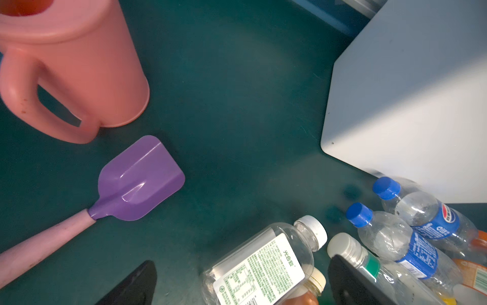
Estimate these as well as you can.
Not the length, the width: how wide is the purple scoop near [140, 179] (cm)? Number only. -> 6.8
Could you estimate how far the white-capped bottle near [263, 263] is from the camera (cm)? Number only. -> 18.5
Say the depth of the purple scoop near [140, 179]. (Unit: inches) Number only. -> 7.6
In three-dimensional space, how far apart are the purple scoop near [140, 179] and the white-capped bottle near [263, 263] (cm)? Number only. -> 16.2
